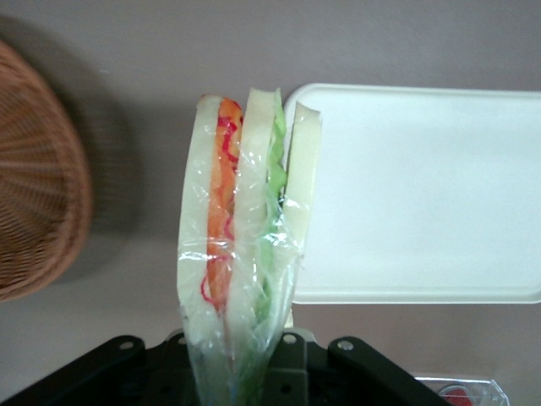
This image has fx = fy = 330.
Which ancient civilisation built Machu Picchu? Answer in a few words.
The Inca.
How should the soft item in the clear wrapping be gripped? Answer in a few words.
Gently, without squashing it.
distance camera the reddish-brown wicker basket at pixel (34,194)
13.7 in.
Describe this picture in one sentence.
A black gripper is at a wrapped sandwich with red and green fillings, between a brown wicker basket and a white rectangular tray on a grey surface.
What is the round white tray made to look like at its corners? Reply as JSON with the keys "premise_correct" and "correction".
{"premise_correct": false, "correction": "The white tray is rectangular with rounded corners, not round."}
